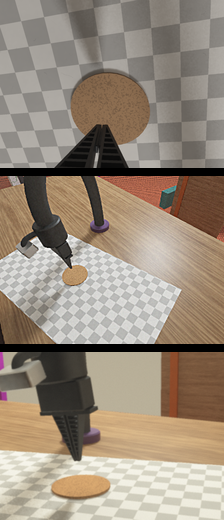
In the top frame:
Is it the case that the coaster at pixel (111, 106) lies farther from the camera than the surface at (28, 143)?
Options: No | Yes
No
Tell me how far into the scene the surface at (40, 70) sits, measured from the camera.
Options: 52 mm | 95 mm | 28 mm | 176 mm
176 mm
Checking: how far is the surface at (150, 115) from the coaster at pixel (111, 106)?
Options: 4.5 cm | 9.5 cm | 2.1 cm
4.5 cm
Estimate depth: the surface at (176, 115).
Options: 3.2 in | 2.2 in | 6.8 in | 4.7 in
6.8 in
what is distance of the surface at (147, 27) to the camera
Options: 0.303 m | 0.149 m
0.149 m
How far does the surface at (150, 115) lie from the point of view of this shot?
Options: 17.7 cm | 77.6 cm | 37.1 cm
17.7 cm
